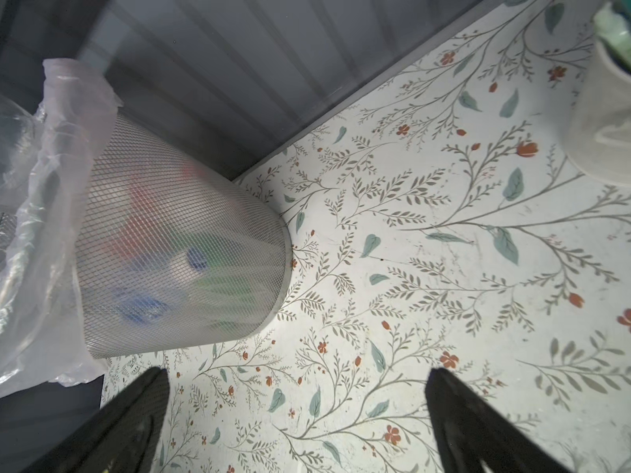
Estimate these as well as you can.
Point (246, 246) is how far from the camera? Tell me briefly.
From the lens, point (246, 246) is about 31.5 cm away.

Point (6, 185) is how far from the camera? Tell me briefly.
From the lens, point (6, 185) is about 14.9 cm away.

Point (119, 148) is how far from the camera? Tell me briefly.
From the lens, point (119, 148) is about 19.9 cm away.

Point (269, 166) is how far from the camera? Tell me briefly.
From the lens, point (269, 166) is about 46.8 cm away.

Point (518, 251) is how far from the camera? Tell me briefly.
From the lens, point (518, 251) is about 25.2 cm away.

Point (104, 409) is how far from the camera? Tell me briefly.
From the lens, point (104, 409) is about 7.0 cm away.

